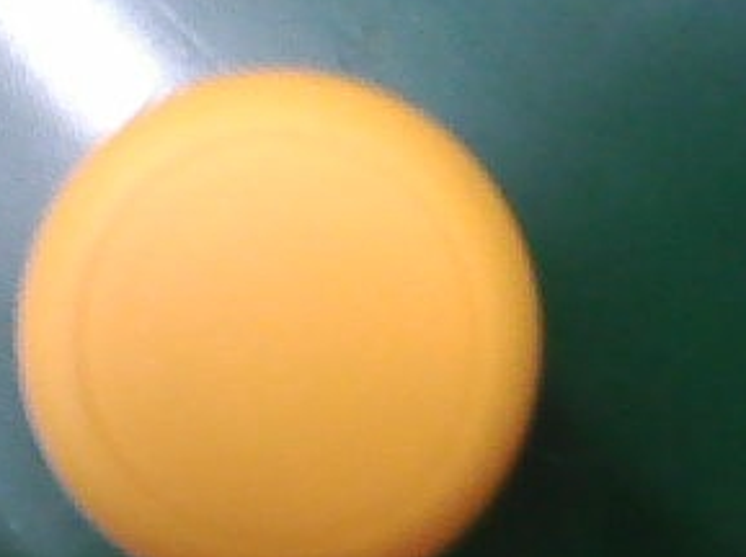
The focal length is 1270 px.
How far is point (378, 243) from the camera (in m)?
0.109
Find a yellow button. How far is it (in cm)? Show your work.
Pixel: (280, 310)
Edge pixels: (95, 152), (469, 525)
Apparent size = sqrt((469 - 95)^2 + (525 - 152)^2) = 528 px
Physical size ≈ 4.7 cm
Depth = focal length * physical size / apparent size = 1270 * 4.7 / 528 = 11.3 cm
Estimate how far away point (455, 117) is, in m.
0.164
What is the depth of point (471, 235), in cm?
11.1
